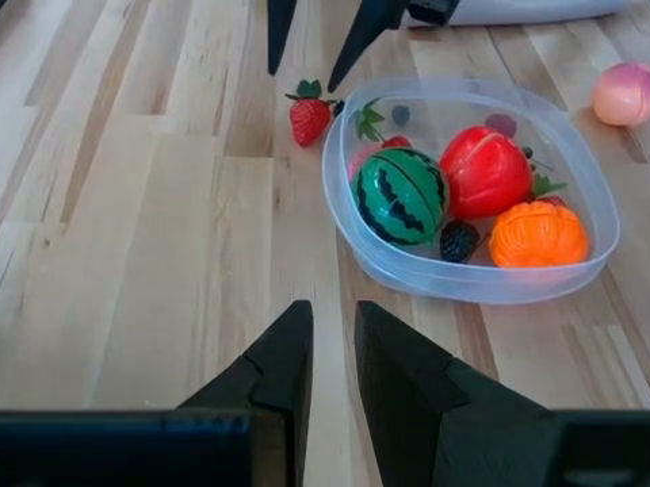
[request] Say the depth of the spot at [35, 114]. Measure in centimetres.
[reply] 33.5 centimetres.
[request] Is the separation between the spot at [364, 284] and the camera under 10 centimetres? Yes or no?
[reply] No.
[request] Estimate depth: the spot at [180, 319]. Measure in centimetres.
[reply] 25.2 centimetres.
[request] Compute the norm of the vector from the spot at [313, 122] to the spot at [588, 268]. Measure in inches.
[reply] 8.1 inches.
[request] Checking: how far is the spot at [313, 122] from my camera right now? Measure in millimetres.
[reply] 333 millimetres.
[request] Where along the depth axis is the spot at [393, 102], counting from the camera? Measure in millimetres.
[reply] 352 millimetres.
